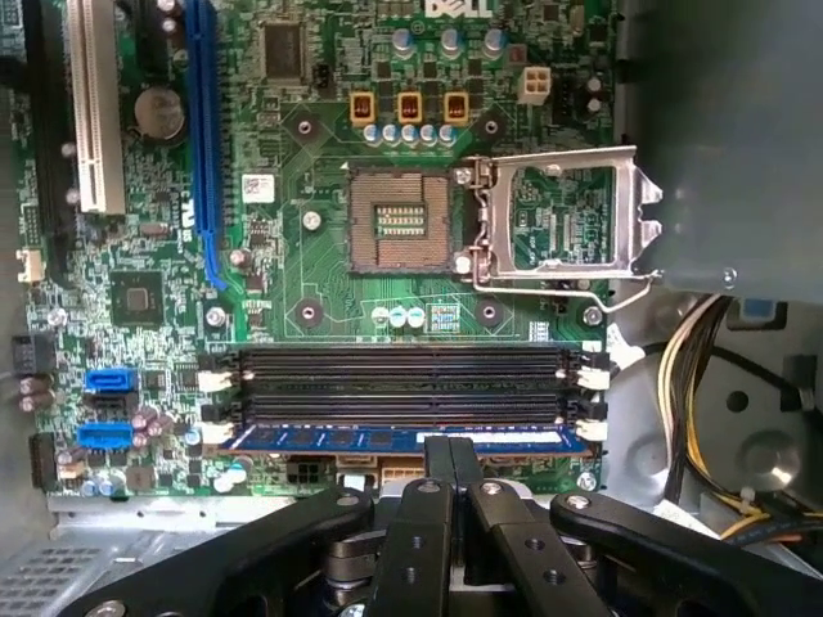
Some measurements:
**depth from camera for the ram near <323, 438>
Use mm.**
198 mm

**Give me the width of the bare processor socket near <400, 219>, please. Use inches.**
1.6 in

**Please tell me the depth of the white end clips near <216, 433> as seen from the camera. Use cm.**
20.0 cm

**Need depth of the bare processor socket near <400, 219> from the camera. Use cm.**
20.7 cm

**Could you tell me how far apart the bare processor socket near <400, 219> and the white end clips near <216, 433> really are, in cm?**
11.3 cm

